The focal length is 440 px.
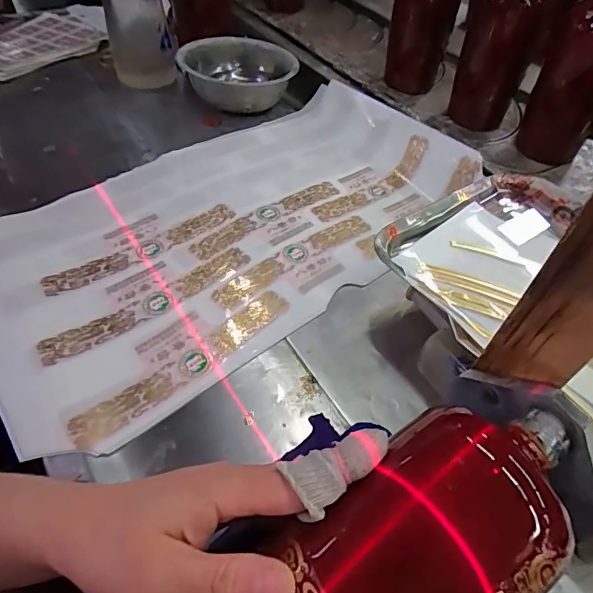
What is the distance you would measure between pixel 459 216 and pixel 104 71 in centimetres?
56.2

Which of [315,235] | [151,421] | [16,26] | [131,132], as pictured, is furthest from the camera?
[16,26]

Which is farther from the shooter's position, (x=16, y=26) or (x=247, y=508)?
(x=16, y=26)

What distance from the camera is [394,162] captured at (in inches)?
20.97

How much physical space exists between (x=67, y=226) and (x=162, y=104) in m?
0.266

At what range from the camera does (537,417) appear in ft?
0.692

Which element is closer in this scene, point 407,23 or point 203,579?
point 203,579

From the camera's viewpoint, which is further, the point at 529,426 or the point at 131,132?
the point at 131,132

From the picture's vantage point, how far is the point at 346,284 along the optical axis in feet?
1.374

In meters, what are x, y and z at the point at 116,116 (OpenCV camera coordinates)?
(-0.232, -0.233, 0.565)

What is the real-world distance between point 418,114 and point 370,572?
0.539 metres

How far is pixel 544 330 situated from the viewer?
20.4 centimetres

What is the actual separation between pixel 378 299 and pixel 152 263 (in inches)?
8.46

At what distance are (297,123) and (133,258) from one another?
1.025ft

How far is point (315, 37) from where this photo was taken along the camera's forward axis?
29.27 inches

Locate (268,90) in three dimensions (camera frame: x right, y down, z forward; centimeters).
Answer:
(-3.6, -26.5, 55.2)

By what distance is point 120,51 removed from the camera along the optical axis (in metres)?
0.647

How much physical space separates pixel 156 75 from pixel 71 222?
31.0 cm

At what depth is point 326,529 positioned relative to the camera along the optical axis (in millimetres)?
191

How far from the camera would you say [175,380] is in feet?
1.129

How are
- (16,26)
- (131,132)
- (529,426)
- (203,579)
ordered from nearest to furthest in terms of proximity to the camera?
(203,579) → (529,426) → (131,132) → (16,26)

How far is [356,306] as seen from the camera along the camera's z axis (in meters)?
0.405

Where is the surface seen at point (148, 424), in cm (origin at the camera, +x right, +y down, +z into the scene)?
(-10.5, 9.1, 32.3)
